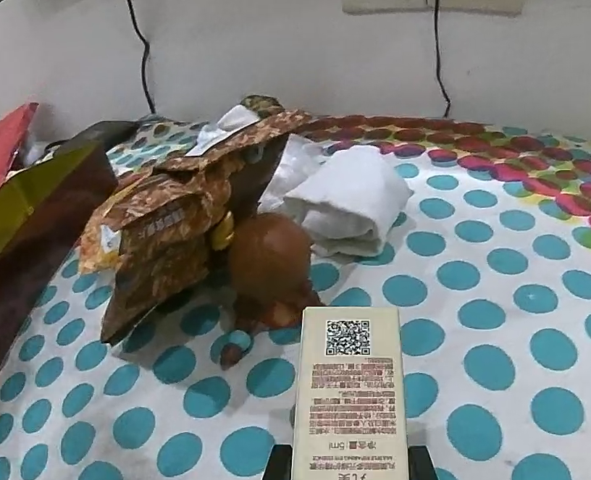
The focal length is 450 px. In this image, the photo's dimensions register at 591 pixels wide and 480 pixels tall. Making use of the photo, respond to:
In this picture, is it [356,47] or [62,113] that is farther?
[62,113]

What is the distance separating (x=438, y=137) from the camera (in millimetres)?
390

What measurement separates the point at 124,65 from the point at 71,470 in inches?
22.20

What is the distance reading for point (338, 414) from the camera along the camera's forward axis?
106mm

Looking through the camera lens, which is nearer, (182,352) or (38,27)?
(182,352)

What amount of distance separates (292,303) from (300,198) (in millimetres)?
70

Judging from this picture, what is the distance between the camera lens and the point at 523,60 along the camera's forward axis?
1.164 ft

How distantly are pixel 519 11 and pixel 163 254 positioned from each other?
35.9 cm

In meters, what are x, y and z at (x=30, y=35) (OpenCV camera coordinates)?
(-0.460, -0.385, 0.622)

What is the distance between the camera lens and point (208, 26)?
1.613ft

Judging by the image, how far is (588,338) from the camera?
0.587 ft

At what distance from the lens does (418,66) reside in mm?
412

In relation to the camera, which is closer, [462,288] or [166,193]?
[166,193]

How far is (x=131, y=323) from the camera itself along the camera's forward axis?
0.227 metres

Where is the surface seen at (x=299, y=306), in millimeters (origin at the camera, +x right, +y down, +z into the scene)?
(2, 34, 225)

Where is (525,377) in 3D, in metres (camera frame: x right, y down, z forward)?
(0.101, 0.057, 0.171)

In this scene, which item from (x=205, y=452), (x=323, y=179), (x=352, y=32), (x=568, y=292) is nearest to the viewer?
(x=205, y=452)

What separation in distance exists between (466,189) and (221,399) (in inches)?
8.82

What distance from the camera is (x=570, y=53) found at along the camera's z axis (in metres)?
0.326

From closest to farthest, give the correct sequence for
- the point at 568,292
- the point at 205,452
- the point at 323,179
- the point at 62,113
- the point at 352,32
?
the point at 205,452 < the point at 568,292 < the point at 323,179 < the point at 352,32 < the point at 62,113

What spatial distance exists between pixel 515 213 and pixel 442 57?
202 millimetres

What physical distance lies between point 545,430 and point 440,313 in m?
0.082

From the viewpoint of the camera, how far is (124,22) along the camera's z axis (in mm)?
537
